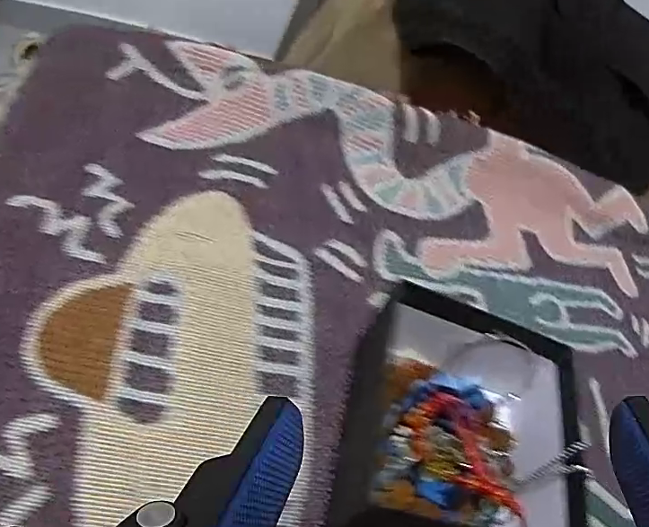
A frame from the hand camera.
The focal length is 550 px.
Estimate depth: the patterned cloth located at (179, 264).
Around 0.294 m.
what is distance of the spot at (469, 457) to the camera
Around 0.236 m.
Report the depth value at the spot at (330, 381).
Around 0.280 m.
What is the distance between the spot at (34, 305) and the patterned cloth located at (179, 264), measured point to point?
Around 0.084 m.
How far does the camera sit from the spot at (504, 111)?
Around 0.668 m.
